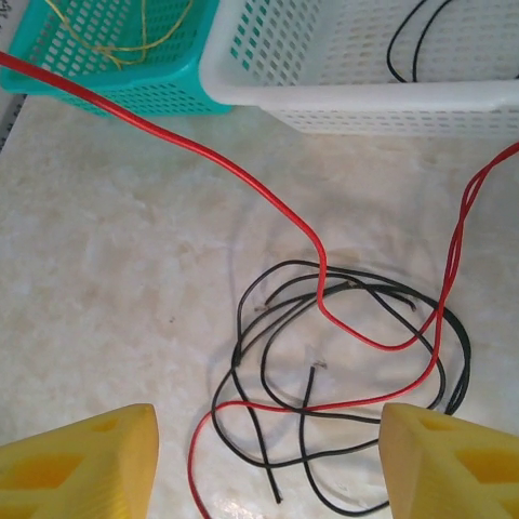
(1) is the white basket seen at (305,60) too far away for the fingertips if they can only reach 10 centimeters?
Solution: Yes
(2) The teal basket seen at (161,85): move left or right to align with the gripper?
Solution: Right
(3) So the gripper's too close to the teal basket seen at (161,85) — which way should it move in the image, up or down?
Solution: Down
